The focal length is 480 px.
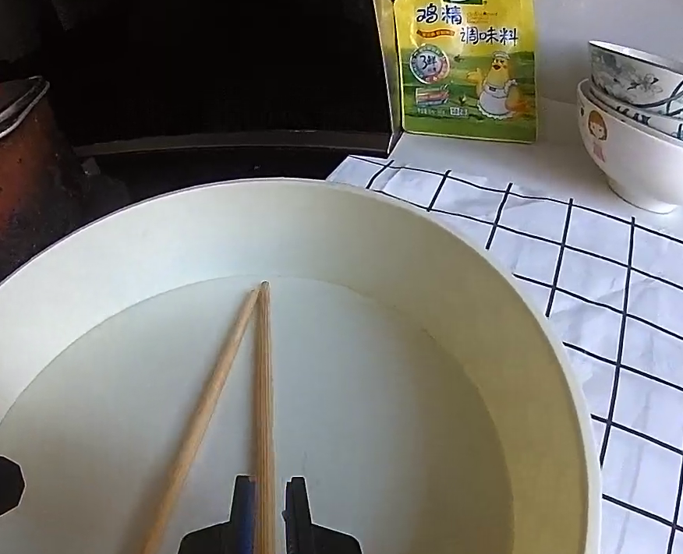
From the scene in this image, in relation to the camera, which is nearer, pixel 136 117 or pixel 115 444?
pixel 115 444

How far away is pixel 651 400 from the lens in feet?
0.680

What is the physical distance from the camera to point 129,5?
393 millimetres

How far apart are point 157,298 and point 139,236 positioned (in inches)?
1.58

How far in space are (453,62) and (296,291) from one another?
0.280m

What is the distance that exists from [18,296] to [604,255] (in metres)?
0.349

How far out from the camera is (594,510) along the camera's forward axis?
3.93 inches

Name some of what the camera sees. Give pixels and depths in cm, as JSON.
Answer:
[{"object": "chopstick", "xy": [263, 384], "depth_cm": 20.6}, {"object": "yellow seasoning pouch", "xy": [468, 49], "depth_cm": 38.7}, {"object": "bowl", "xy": [578, 446], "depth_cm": 11.6}]

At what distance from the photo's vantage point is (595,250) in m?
0.283

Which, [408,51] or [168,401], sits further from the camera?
[408,51]

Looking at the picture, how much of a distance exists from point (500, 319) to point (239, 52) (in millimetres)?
356

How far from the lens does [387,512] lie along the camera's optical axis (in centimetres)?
16.0

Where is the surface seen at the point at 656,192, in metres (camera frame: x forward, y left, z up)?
(0.303, -0.238, 0.077)

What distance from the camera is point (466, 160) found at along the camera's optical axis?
1.293 feet

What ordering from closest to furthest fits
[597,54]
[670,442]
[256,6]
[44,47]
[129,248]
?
[670,442], [129,248], [597,54], [256,6], [44,47]

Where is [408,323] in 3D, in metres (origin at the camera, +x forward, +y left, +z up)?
(0.224, -0.031, -0.021)

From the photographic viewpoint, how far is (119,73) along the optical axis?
0.459 meters

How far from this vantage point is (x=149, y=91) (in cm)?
46.6
